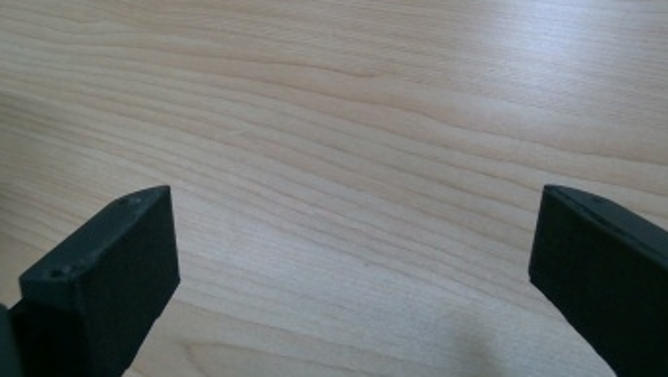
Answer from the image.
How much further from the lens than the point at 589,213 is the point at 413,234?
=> 6.3 centimetres.
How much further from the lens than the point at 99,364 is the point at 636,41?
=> 12.3 centimetres.
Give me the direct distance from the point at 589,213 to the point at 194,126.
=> 14.7 centimetres.
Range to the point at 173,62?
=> 19.9 centimetres.
